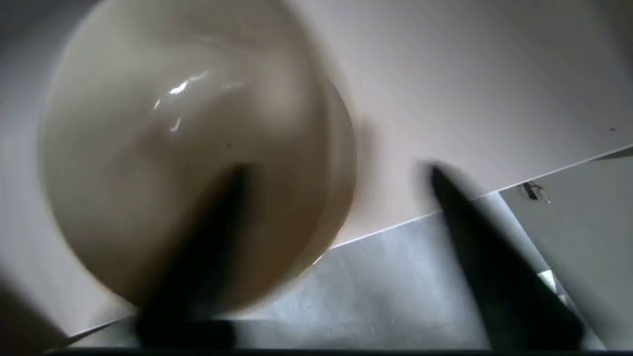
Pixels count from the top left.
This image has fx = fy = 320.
The spot at pixel (298, 335) sits 0.642 m from the camera.
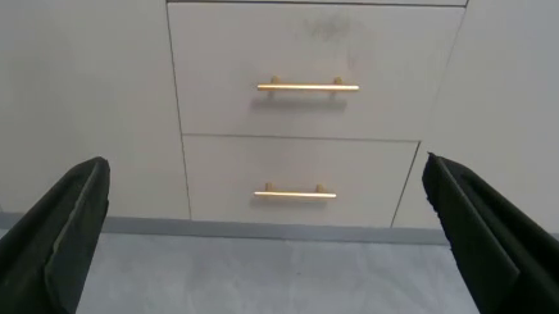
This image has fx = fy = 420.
The spot at pixel (419, 60) sits 0.696 m from the camera.
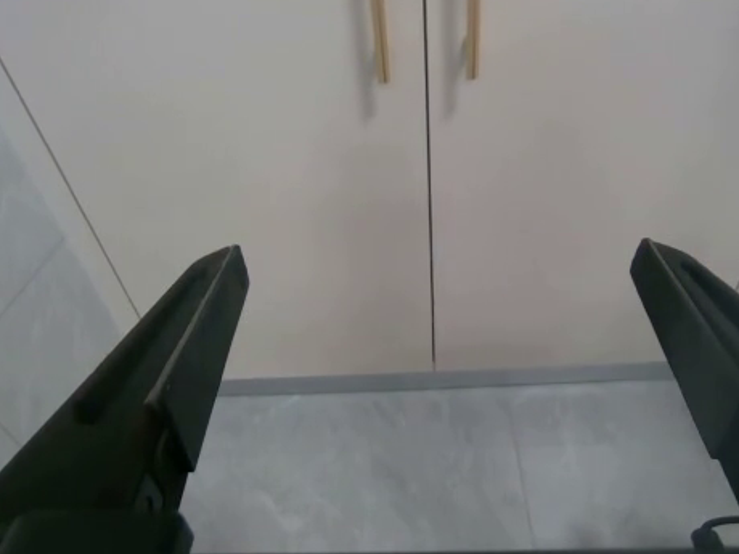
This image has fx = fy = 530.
The spot at pixel (8, 302) sits 0.561 m from the camera.
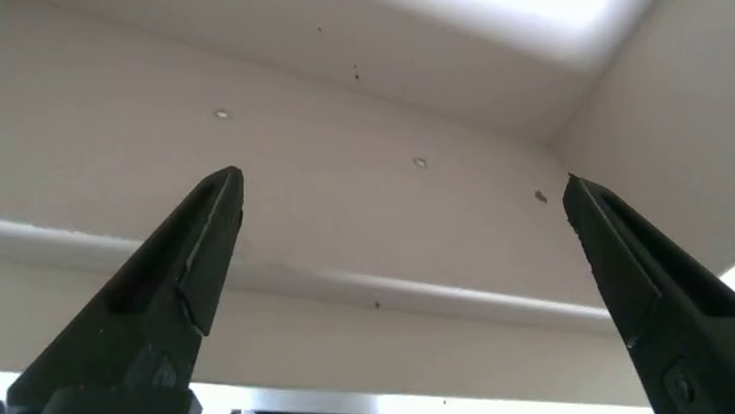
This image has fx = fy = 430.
The spot at pixel (90, 88) sits 0.183 m from the camera.
